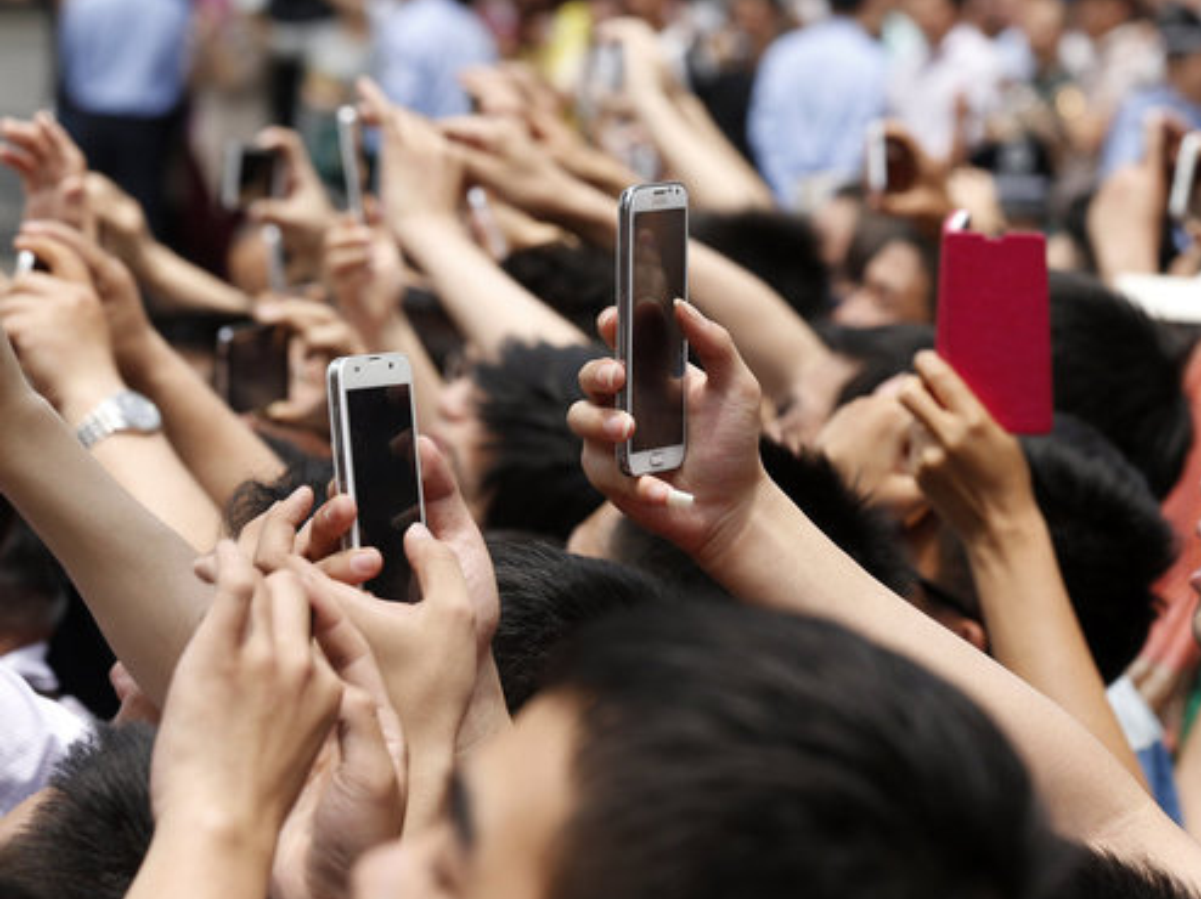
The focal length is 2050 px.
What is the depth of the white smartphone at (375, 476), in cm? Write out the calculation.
Opposite edges: (366, 354), (388, 599)
Physical size across the view ≈ 20.9 cm
Size in the image = √((388 - 366)² + (599 - 354)²) = 246 px
Depth = focal length · physical size / size in the image = 2050 · 20.9 / 246 = 174.2 cm
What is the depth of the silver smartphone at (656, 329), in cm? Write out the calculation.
Opposite edges: (652, 183), (650, 474)
Physical size across the view ≈ 26.9 cm
Size in the image = √((652 - 650)² + (474 - 183)²) = 291 px
Depth = focal length · physical size / size in the image = 2050 · 26.9 / 291 = 189.5 cm
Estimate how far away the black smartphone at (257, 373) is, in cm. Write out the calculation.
Opposite edges: (251, 322), (251, 413)
Physical size across the view ≈ 15.6 cm
Size in the image = 413 - 322 = 91 px
Depth = focal length · physical size / size in the image = 2050 · 15.6 / 91 = 351.4 cm
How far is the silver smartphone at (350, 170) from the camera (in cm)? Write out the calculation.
Opposite edges: (346, 104), (358, 220)
Physical size across the view ≈ 21.7 cm
Size in the image = √((358 - 346)² + (220 - 104)²) = 117 px
Depth = focal length · physical size / size in the image = 2050 · 21.7 / 117 = 380.2 cm
